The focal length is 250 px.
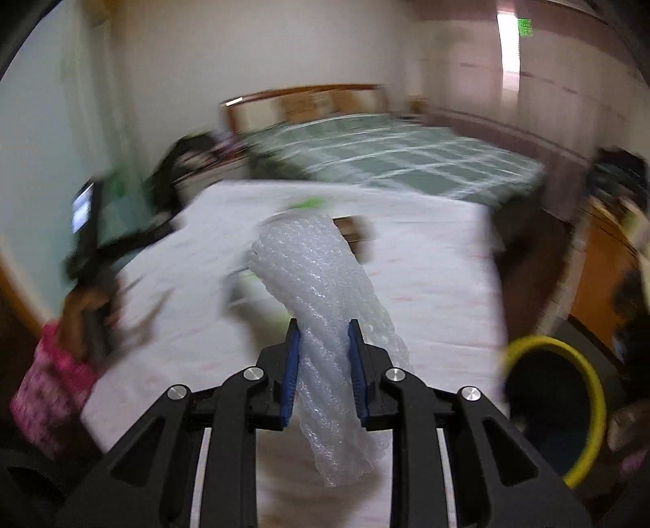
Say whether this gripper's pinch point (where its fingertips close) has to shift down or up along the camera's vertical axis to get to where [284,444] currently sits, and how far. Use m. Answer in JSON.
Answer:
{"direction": "down", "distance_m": 0.112}

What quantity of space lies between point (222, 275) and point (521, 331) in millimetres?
1445

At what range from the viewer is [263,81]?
1.932 meters

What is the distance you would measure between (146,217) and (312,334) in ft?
6.776

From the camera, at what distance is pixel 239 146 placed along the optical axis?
1964mm

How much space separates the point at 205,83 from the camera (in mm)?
1671

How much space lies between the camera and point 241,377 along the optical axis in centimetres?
7.4

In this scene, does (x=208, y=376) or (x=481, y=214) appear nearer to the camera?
(x=208, y=376)

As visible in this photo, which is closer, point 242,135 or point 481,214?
point 481,214

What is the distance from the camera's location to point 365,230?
15.61 inches

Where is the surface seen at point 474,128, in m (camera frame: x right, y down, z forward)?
(1.829, -1.644, 2.251)

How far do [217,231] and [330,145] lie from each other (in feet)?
4.685

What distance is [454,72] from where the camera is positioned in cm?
203.5

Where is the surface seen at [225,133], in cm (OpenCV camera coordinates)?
(-91.7, -125.4, 200.7)

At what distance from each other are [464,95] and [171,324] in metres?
3.418

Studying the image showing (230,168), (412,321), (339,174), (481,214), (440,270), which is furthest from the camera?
(230,168)

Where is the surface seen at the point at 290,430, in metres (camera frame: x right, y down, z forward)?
(-0.027, 0.139, 0.177)

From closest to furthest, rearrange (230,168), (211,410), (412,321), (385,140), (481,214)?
(211,410), (412,321), (481,214), (385,140), (230,168)

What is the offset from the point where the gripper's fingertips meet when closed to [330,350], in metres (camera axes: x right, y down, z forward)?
(0.003, 0.003, -0.018)

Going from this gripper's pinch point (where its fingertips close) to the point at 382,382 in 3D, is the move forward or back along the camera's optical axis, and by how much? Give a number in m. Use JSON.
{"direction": "back", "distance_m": 0.054}

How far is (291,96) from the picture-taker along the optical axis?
2038mm

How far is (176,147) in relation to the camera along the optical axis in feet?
5.387

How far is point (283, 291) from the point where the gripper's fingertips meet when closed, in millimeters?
31

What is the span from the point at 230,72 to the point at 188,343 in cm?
253.4

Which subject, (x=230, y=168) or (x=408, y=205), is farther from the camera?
(x=230, y=168)

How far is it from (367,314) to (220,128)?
98.75 inches

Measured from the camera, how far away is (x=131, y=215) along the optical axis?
4.016 feet
